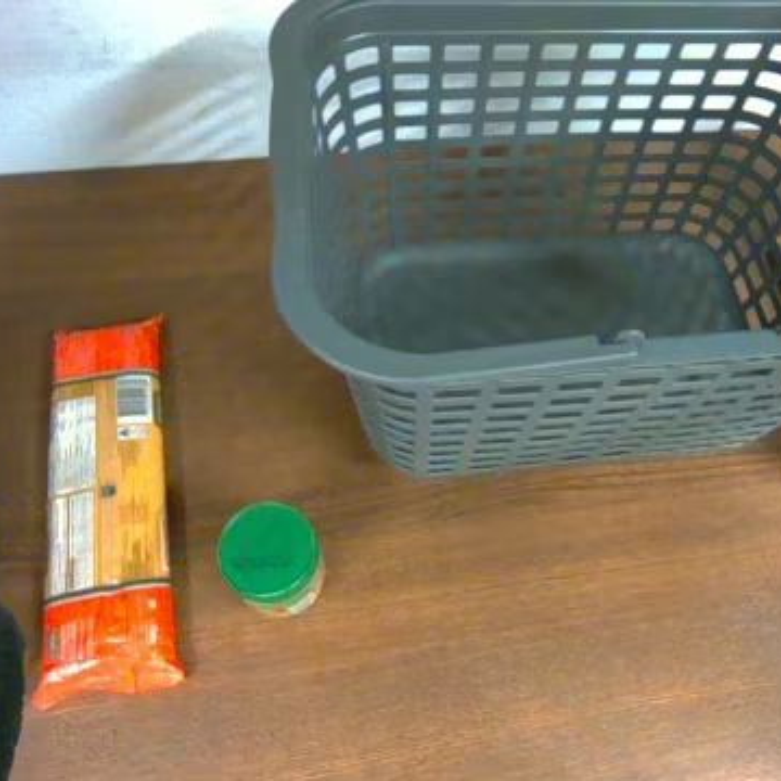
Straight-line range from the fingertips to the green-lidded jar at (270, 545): 412 millimeters.
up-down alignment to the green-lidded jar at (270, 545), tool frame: Down: 232 millimeters.
